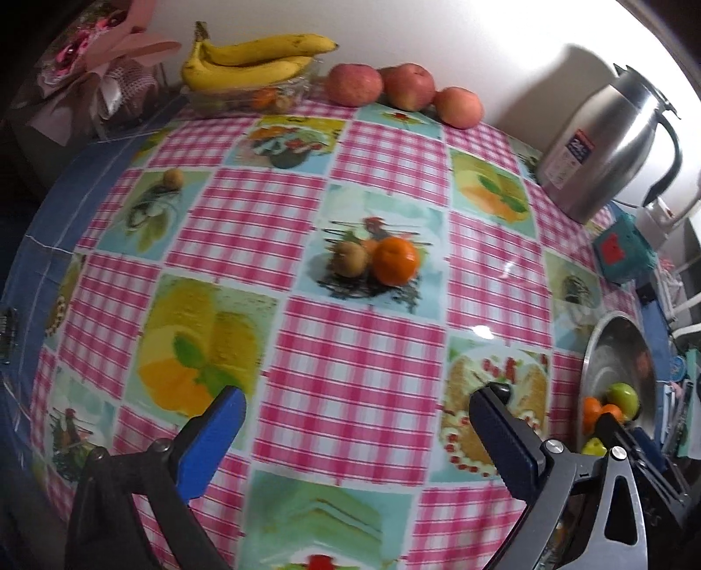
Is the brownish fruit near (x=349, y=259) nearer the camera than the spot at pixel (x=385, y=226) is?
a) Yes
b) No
a
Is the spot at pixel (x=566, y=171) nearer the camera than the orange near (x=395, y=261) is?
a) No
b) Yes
a
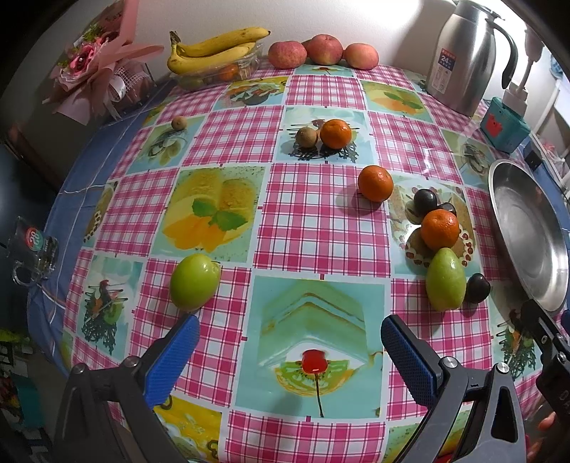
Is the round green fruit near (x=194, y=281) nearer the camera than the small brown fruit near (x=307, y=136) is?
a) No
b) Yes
b
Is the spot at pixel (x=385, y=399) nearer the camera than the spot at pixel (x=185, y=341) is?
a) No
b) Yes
a
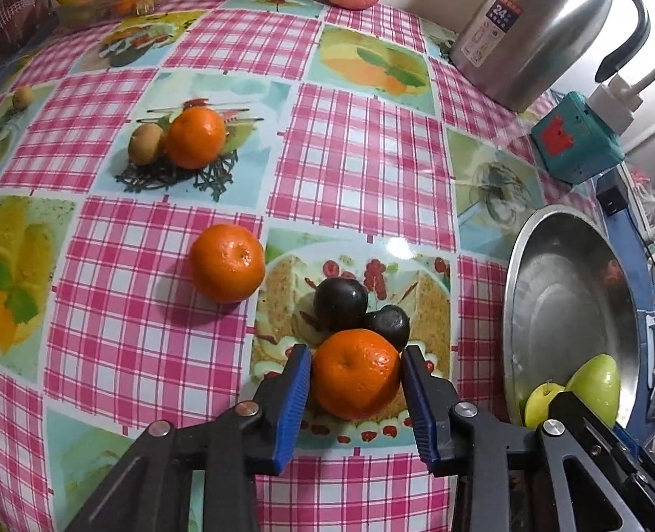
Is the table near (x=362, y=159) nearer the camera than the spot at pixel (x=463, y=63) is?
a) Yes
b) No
a
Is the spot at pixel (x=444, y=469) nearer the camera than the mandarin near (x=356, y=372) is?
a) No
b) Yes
b
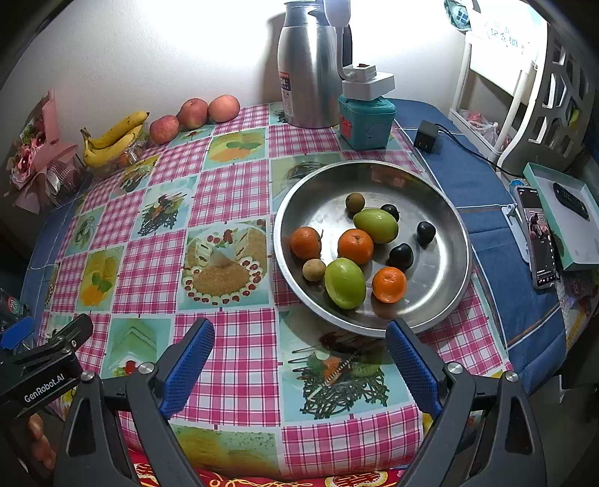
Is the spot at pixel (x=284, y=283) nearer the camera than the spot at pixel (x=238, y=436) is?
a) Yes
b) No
b
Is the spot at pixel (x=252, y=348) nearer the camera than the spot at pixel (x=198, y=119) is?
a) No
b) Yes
b
